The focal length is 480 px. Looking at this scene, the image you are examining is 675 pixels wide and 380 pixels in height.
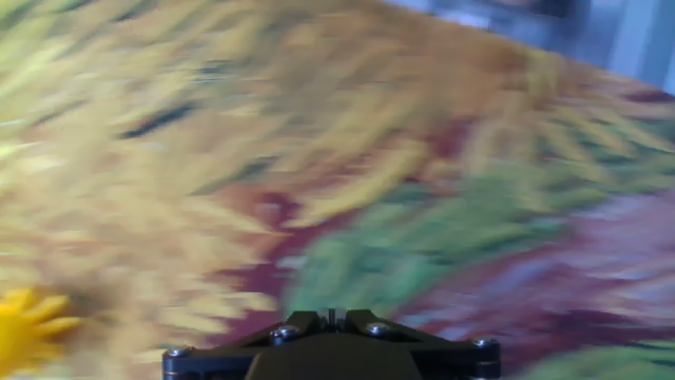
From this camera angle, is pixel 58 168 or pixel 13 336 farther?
pixel 58 168

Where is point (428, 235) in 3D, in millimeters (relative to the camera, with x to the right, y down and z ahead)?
(59, 34, 320)

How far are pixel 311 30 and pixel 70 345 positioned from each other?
0.275m

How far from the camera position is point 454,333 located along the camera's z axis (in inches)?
12.57

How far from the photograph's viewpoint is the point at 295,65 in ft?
1.066

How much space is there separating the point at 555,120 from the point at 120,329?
327 mm

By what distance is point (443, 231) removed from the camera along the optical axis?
32.0 cm

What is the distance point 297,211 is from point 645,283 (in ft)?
0.767

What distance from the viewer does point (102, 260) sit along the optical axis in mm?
332

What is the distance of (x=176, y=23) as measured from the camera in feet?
1.078

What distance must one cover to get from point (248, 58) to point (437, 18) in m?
0.130

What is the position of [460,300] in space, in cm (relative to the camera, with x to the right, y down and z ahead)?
(8.0, 7.7, 31.9)

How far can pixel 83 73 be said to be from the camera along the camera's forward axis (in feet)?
1.089

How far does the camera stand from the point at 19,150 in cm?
33.5

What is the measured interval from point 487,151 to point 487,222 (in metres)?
0.047

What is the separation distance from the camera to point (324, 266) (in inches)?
12.76

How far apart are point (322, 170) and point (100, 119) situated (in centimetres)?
15.8

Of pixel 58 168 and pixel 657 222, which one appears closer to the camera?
pixel 657 222

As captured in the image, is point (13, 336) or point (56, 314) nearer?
point (13, 336)

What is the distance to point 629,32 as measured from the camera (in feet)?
1.031

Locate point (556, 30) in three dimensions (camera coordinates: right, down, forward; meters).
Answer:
(0.143, -0.103, 0.317)
